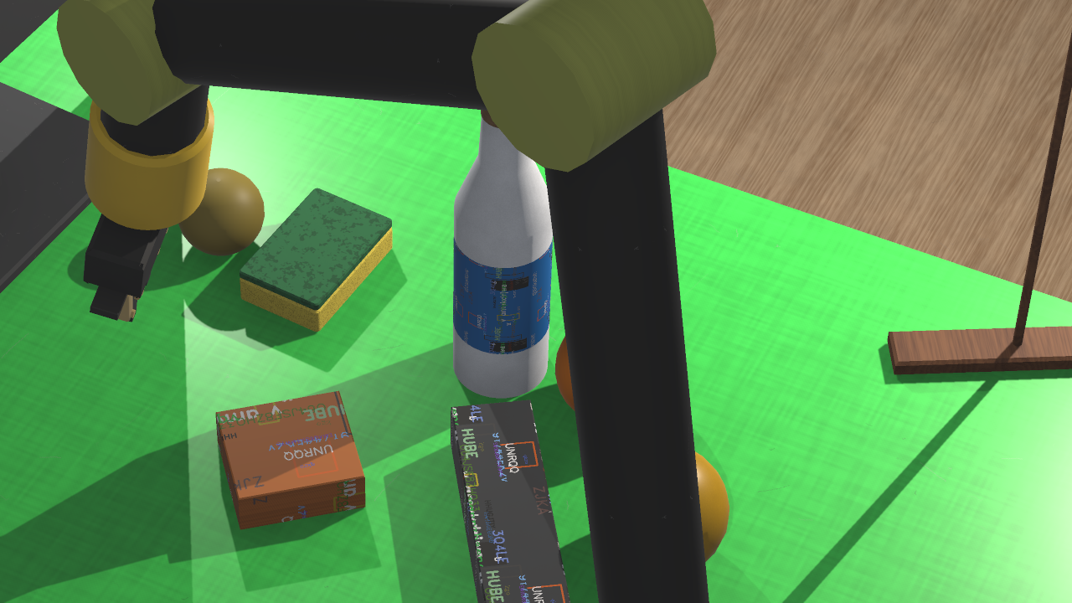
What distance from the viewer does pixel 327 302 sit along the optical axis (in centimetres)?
200.3

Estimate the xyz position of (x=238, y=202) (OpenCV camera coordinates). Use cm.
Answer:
(-19.0, -6.3, 202.1)

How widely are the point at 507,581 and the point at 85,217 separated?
1.428ft

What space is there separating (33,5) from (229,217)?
20.7 centimetres

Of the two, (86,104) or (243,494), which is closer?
(243,494)

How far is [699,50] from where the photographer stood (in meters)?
1.282

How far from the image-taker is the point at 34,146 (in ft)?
6.925

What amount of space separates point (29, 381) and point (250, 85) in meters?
0.582

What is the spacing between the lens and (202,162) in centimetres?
157.6

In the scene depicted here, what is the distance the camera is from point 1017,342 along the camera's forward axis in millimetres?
1999

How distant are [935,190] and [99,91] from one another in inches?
77.25

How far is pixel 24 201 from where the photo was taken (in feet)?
6.804

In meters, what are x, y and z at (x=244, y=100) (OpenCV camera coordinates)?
(-0.200, -0.138, 2.163)

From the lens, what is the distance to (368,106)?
7.092 feet

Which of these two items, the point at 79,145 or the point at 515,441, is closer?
the point at 515,441

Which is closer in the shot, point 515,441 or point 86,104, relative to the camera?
point 515,441

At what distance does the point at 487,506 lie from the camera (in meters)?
1.867
